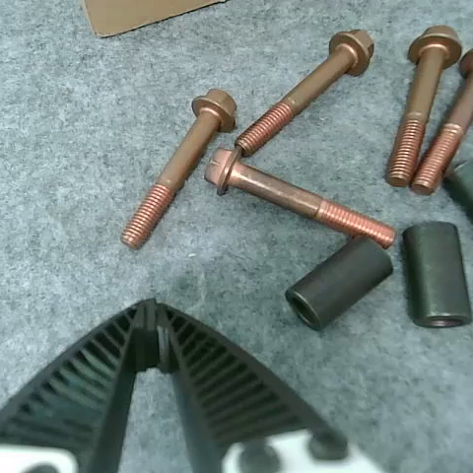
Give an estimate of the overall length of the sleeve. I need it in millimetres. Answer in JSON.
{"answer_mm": 37}
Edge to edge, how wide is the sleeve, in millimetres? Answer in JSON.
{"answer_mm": 17}
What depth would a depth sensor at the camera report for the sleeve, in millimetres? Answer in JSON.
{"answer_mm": 150}
